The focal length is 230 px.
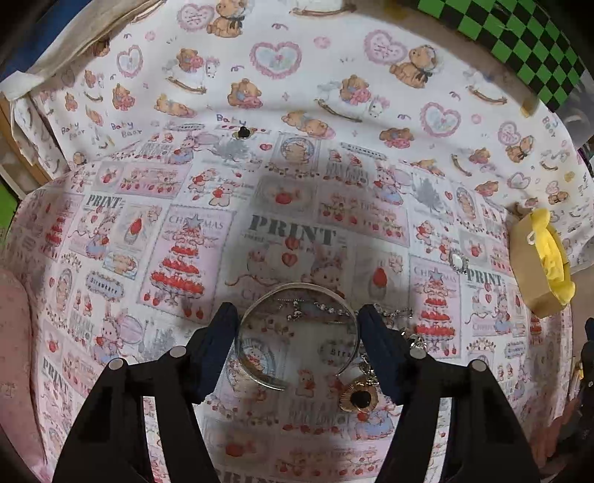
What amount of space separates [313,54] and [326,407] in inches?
8.48

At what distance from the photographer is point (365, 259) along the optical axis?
0.459 feet

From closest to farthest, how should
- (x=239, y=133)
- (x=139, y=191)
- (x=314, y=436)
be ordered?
(x=314, y=436)
(x=139, y=191)
(x=239, y=133)

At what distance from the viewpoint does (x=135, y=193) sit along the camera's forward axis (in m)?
0.15

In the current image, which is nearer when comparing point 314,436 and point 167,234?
point 314,436

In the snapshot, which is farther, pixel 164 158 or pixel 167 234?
pixel 164 158

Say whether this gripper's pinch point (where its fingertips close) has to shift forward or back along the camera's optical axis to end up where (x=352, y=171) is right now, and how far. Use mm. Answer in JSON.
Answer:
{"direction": "forward", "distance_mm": 39}

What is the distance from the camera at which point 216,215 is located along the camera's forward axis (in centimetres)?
14.1

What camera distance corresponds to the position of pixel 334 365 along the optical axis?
112 millimetres

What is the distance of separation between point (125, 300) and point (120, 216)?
0.07 metres

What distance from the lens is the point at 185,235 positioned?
0.442 feet

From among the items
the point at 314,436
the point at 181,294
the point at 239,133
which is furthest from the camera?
the point at 239,133

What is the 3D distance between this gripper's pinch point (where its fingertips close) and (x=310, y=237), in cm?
4.4

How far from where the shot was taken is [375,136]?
170mm

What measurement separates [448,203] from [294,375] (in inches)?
7.48

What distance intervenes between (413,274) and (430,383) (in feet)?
0.32

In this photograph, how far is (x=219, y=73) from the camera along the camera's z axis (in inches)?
5.10

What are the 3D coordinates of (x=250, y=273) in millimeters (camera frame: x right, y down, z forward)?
(-26, 14, 127)

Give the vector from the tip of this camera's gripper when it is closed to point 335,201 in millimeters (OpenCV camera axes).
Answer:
(28, -67, 24)

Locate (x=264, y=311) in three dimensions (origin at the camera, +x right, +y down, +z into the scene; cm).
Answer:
(-1.7, 3.4, 12.0)

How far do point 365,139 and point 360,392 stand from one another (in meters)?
0.19

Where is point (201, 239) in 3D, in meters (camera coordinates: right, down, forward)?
(-0.059, -0.006, 0.134)

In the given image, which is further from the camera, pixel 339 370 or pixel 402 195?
pixel 402 195

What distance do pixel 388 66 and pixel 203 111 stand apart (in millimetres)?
157

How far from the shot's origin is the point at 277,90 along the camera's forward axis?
0.14 metres

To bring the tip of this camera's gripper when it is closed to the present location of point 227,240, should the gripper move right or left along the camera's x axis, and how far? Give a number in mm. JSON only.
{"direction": "left", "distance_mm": 41}

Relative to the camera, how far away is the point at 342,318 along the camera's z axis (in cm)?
12.3
